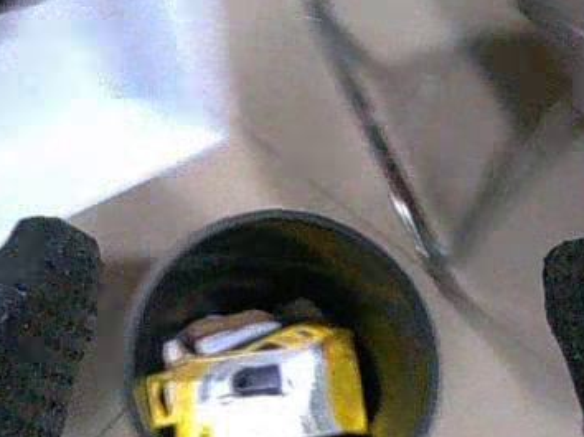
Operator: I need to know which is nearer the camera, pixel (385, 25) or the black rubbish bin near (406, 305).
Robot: the black rubbish bin near (406, 305)
